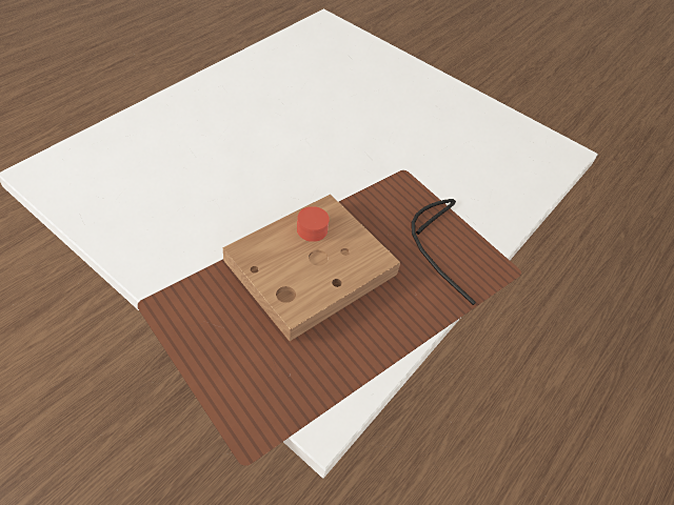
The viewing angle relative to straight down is 39°.
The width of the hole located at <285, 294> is 0.026m.
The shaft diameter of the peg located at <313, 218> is 0.044m.
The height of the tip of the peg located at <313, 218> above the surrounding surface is 0.025m.
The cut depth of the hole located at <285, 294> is 0.011m.
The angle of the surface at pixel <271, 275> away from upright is 90°.
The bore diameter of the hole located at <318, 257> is 0.027m.
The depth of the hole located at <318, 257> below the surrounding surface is 0.005m.
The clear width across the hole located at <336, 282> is 0.013m.
